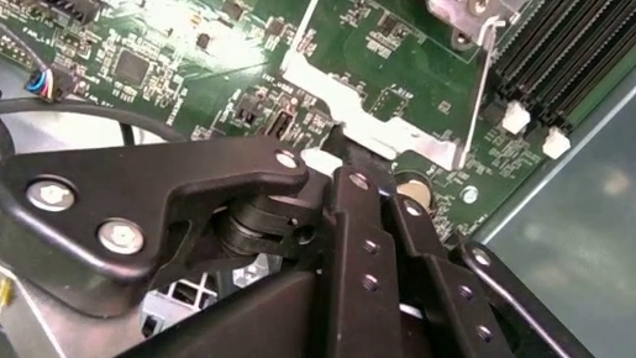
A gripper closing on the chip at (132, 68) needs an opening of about 1.1 cm.
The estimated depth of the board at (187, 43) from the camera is 18.0 cm.
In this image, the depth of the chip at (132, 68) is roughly 18.5 cm.
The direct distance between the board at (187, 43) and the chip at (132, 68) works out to 2.4 cm.
